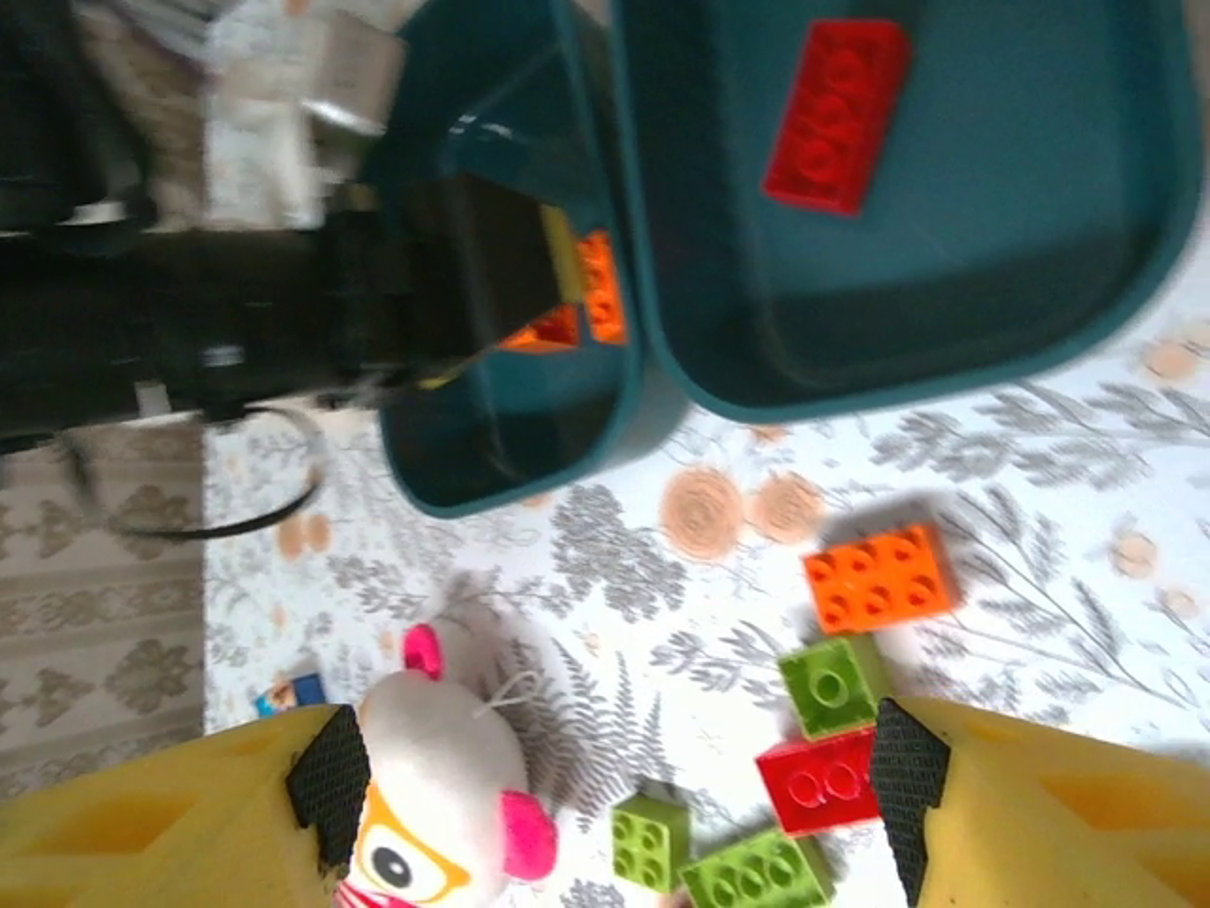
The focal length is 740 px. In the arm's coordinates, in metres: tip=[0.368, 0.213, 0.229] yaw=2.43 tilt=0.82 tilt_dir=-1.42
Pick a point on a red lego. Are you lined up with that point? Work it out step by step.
Red lego: pixel (855, 61)
Spot straight below the gripper: (994, 573)
Gap right in the image: about -0.030 m
Gap up in the image: about 0.185 m
Image right, in the arm's axes = (cos(yaw), sin(yaw)) = (cos(2.43), sin(2.43)) = (-0.757, 0.653)
Image up, in the arm's axes = (-sin(yaw), cos(yaw)) = (-0.653, -0.757)
Move = gap right * image right + gap up * image up = -0.030 * (-0.757, 0.653) + 0.185 * (-0.653, -0.757) = (-0.098, -0.160) m
Target = tip + move = (0.368, 0.213) + (-0.098, -0.160) = (0.270, 0.053) m
Distance to move = sqrt((-0.098)^2 + (-0.160)^2) = 0.188 m
Lined up (within 0.02 m)? 0.188 >= 0.02, so no
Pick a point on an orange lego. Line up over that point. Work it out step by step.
Orange lego: pixel (889, 577)
Spot straight below the gripper: (994, 573)
Gap right in the image: about -0.031 m
Gap up in the image: about -0.001 m
Image right, in the arm's axes = (cos(yaw), sin(yaw)) = (cos(2.43), sin(2.43)) = (-0.757, 0.653)
Image up, in the arm's axes = (-sin(yaw), cos(yaw)) = (-0.653, -0.757)
Move = gap right * image right + gap up * image up = -0.031 * (-0.757, 0.653) + (-0.001) * (-0.653, -0.757) = (0.024, -0.019) m
Target = tip + move = (0.368, 0.213) + (0.024, -0.019) = (0.392, 0.194) m
Distance to move = sqrt(0.024^2 + (-0.019)^2) = 0.031 m
Lined up before the move (within 0.02 m)? 0.031 >= 0.02, so no
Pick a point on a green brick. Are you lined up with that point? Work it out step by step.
Green brick: pixel (649, 827)
Spot straight below the gripper: (994, 573)
Gap right in the image: about -0.142 m
Gap up in the image: about -0.117 m
Image right, in the arm's axes = (cos(yaw), sin(yaw)) = (cos(2.43), sin(2.43)) = (-0.757, 0.653)
Image up, in the arm's axes = (-sin(yaw), cos(yaw)) = (-0.653, -0.757)
Move = gap right * image right + gap up * image up = -0.142 * (-0.757, 0.653) + (-0.117) * (-0.653, -0.757) = (0.184, -0.004) m
Target = tip + move = (0.368, 0.213) + (0.184, -0.004) = (0.552, 0.209) m
Distance to move = sqrt(0.184^2 + (-0.004)^2) = 0.184 m
Lined up (within 0.02 m)? 0.184 >= 0.02, so no
